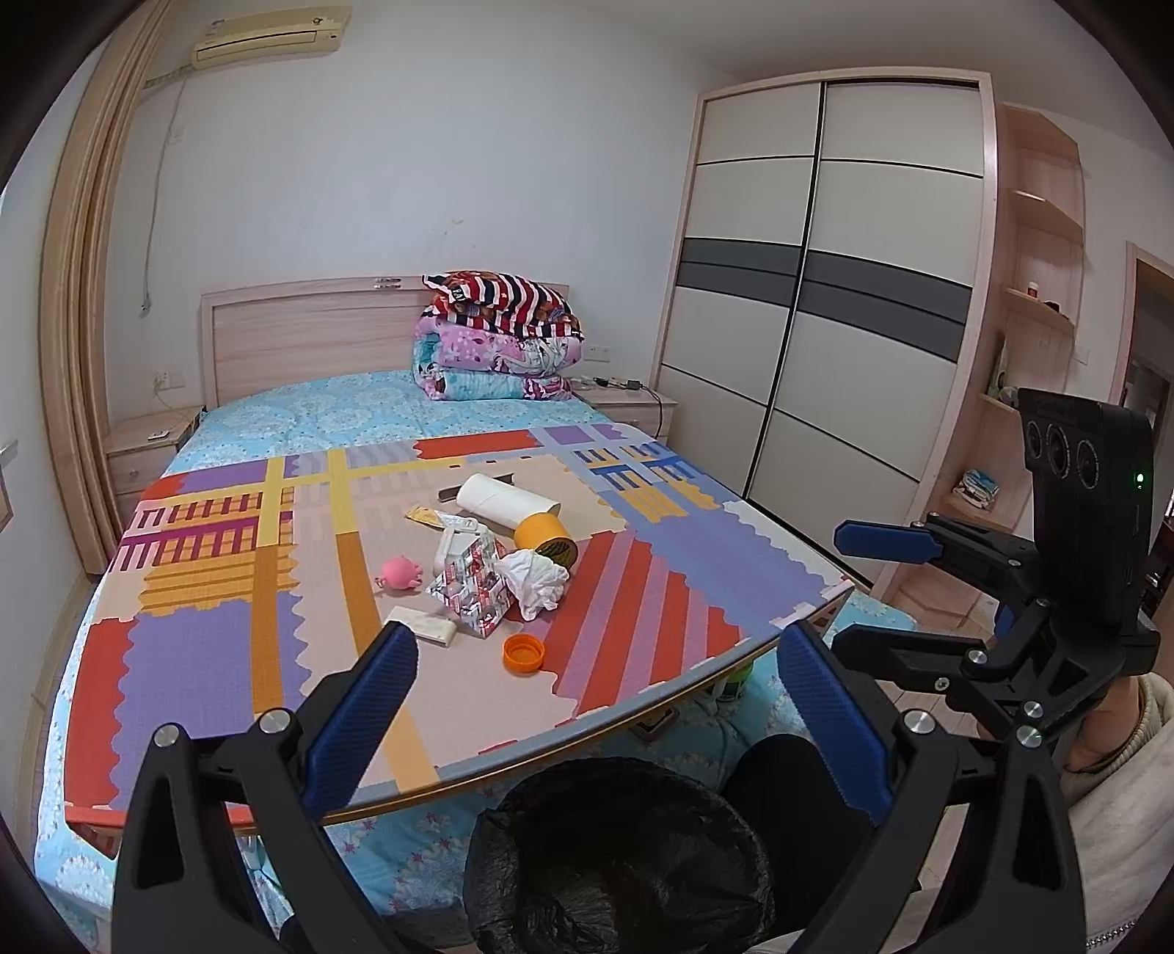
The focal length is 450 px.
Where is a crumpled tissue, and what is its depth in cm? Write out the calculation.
Position in the image: (536, 583)
Endpoints: (520, 550), (553, 609)
Span in the image = sqrt((553 - 520)**2 + (609 - 550)**2) = 68 px
True span ~ 5.5 cm
Depth = focal length * true span / span in the image = 450 * 5.5 / 68 = 36.4 cm
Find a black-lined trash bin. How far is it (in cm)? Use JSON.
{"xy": [624, 858], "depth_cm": 36.4}
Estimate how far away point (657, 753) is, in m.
0.531
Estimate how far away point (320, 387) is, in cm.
162.9
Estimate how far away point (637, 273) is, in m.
2.256
